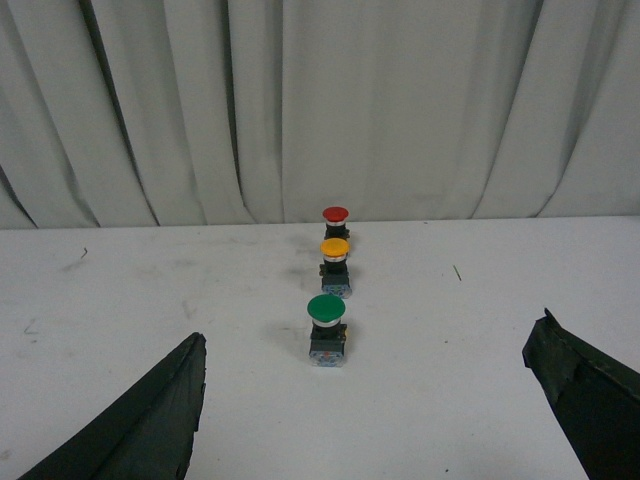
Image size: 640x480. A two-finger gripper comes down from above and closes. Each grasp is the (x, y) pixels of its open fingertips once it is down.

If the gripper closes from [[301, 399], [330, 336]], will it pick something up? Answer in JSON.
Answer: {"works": false, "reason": "finger_hits_object"}

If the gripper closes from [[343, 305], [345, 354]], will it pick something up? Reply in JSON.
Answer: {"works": true}

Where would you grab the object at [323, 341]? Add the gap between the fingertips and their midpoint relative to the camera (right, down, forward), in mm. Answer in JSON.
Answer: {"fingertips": [[299, 326], [355, 329]], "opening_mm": 59, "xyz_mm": [7, 87, 413]}

